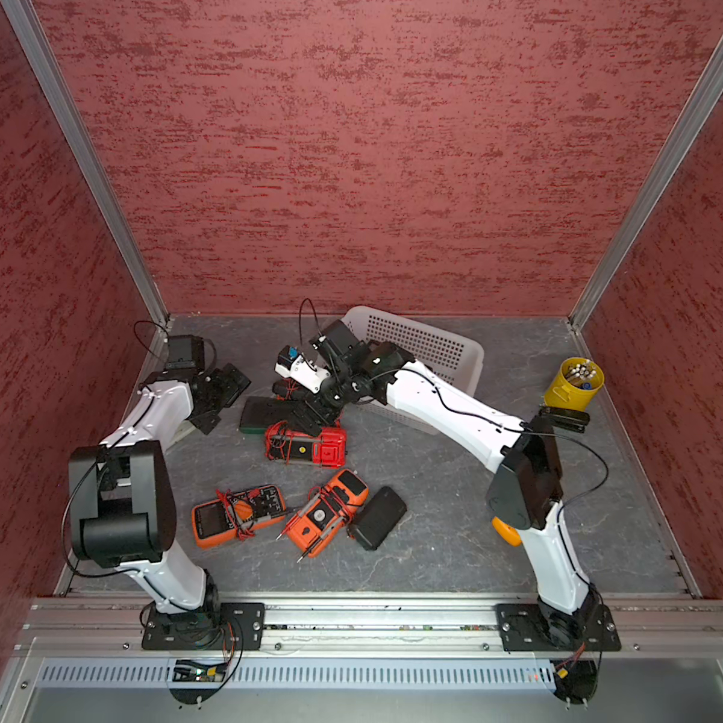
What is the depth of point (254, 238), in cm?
107.0
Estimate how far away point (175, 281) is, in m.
1.175
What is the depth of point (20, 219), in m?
0.740
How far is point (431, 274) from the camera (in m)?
1.154
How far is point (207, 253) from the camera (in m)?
1.109
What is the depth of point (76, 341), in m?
0.891
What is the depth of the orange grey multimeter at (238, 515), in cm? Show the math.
Actual size ~ 17.6 cm
Endpoints: (192, 528), (285, 502)
Apparent size = sqrt((285 - 192)**2 + (528 - 502)**2) = 97 px
Focal length ~ 440 px
Depth = focal length * actual size / apparent size = 440 * 17.6 / 97 = 79.8 cm
